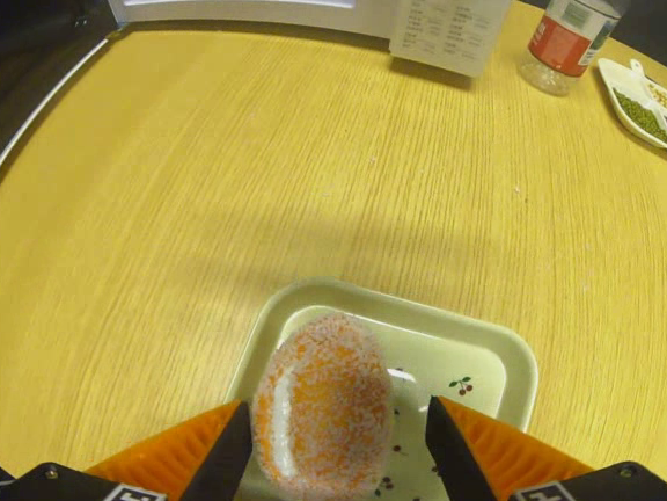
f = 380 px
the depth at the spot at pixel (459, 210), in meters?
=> 0.219 meters
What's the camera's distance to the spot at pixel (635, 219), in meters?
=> 0.223 meters
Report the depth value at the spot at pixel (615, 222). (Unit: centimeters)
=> 22.0 centimeters
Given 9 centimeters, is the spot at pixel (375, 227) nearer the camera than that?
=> No
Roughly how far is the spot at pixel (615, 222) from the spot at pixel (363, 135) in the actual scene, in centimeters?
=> 20.4 centimeters
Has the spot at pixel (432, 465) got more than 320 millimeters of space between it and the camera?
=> No
